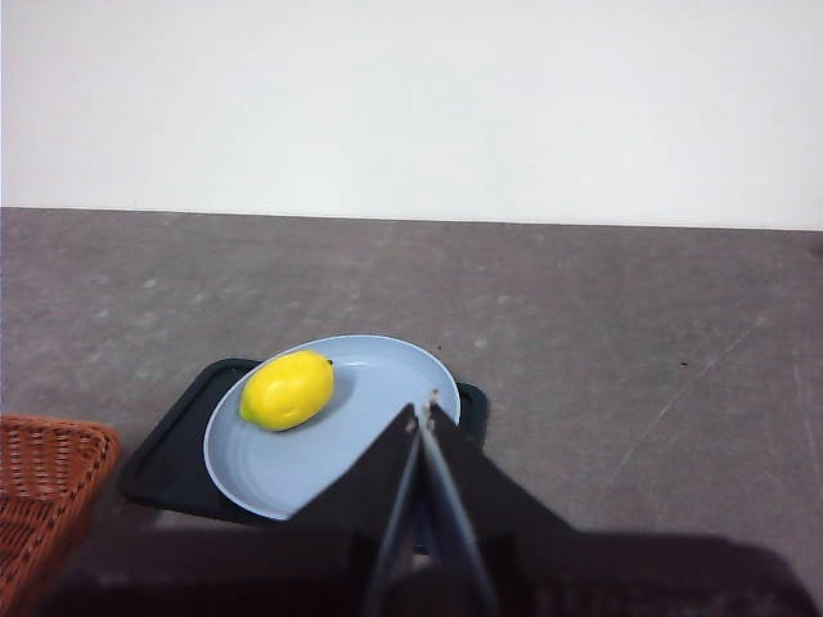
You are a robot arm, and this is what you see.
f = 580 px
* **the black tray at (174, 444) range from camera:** 47.5 cm
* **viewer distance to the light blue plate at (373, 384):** 51.0 cm
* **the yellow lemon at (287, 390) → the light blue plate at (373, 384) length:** 8.7 cm
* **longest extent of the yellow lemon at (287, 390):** 7.9 cm
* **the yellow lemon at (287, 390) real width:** 5.5 cm
